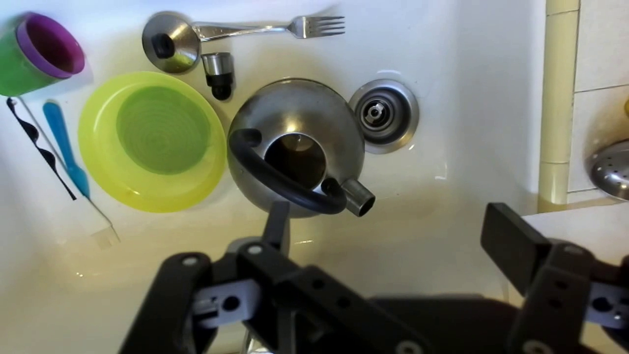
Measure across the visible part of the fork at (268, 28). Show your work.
Real size ≈ 20.3 cm
Opposite edges: (194, 30), (344, 26)
Size in the image = √((344 − 194)² + (30 − 26)²) = 150 px
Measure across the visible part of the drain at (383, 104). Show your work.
Real size ≈ 10.9 cm
Opposite edges: (375, 80), (399, 148)
Size in the image = √((399 − 375)² + (148 − 80)²) = 72 px
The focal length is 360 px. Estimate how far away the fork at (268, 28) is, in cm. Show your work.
Distance = focal length × real size / size in the image = 360 × 20.3 / 150 = 48.7 cm
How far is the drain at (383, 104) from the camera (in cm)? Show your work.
Distance = focal length × real size / size in the image = 360 × 10.9 / 72 = 54.5 cm
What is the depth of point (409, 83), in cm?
52.7
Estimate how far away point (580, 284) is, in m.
0.091
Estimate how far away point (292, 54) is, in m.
0.507
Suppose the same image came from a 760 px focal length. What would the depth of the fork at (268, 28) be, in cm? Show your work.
Distance = focal length × real size / size in the image = 760 × 20.3 / 150 = 102.9 cm
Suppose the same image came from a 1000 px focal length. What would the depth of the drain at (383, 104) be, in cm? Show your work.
Distance = focal length × real size / size in the image = 1000 × 10.9 / 72 = 151.4 cm
